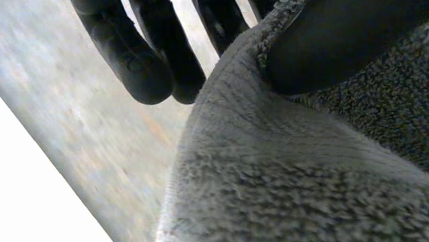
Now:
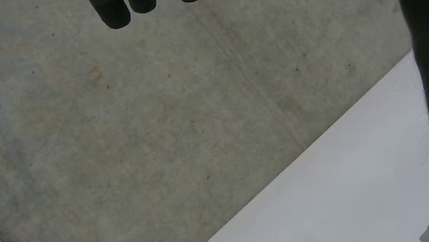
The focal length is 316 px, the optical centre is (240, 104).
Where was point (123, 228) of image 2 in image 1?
out of view
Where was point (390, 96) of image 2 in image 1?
out of view
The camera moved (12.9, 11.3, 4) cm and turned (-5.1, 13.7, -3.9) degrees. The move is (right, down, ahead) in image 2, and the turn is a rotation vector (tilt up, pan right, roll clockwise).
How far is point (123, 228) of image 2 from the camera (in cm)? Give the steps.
Same point in image 1: out of view, so can't triangulate
Estimated depth ≈ 62.9 cm
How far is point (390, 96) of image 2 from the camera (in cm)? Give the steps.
Same point in image 1: out of view, so can't triangulate
Estimated depth ≈ 64.3 cm
